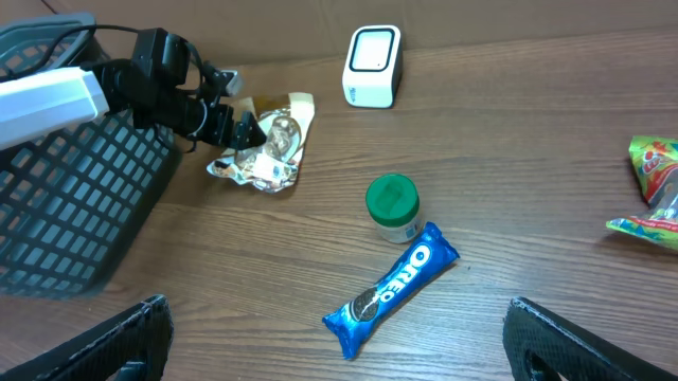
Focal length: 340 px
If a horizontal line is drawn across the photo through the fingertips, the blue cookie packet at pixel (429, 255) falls above it.
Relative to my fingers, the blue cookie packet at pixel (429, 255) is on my right.
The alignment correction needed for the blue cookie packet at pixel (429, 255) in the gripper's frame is 114 millimetres to the right and 180 millimetres down.
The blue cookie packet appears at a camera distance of 425 millimetres.
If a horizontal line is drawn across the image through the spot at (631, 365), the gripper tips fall above it.
